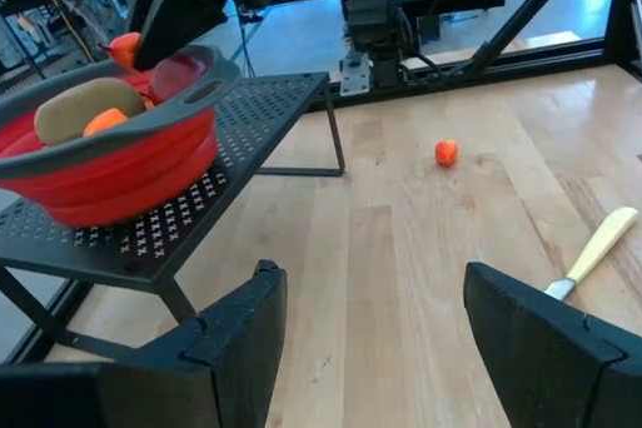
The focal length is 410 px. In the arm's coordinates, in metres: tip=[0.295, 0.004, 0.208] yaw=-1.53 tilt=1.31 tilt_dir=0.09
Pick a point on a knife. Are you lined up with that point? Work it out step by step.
Knife: at (622, 217)
Where the gripper would land if lowered vertically: below the picture
Error right in the picture ≈ 0.223 m
Error up in the picture ≈ 0.221 m
Picture right, in the arm's axes = (cos(yaw), sin(yaw)) = (cos(-1.53), sin(-1.53)) = (0.041, -0.999)
Picture up, in the arm's axes = (-sin(yaw), cos(yaw)) = (0.999, 0.041)
Move = error right · picture right + error up · picture up = 0.223 · (0.041, -0.999) + 0.221 · (0.999, 0.041) = (0.230, -0.214) m
Target = tip + move = (0.295, 0.004) + (0.230, -0.214) = (0.525, -0.210) m
Length of the move = √(0.230² + (-0.214)²) = 0.314 m
Lined up (within 0.02 m)? 0.314 ≥ 0.02, so no
